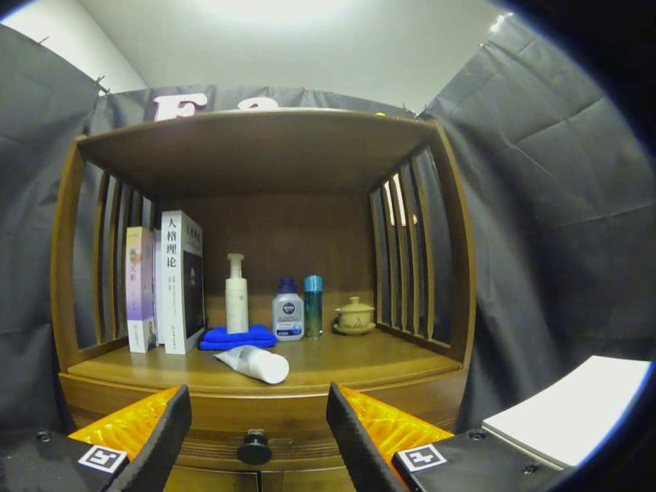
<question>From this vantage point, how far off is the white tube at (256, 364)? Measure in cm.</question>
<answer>27.8</answer>
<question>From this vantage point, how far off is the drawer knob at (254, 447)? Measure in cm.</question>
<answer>20.1</answer>
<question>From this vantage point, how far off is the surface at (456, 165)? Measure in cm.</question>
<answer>37.6</answer>
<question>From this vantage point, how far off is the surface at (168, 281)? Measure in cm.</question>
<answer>38.3</answer>
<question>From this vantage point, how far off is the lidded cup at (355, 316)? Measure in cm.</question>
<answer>54.4</answer>
